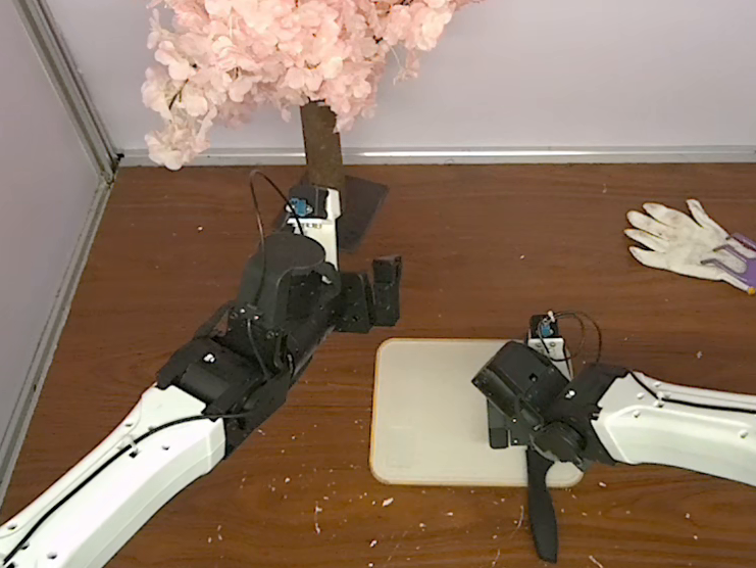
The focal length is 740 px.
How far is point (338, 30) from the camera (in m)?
0.74
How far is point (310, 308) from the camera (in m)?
0.61
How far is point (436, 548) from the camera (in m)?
0.84
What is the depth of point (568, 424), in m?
0.65
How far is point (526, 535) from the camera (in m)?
0.84
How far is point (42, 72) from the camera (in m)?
1.10
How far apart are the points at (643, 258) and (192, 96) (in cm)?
67.9
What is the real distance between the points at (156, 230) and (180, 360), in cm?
62.2
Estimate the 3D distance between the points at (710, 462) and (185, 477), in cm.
38.6
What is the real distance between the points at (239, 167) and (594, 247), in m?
0.60
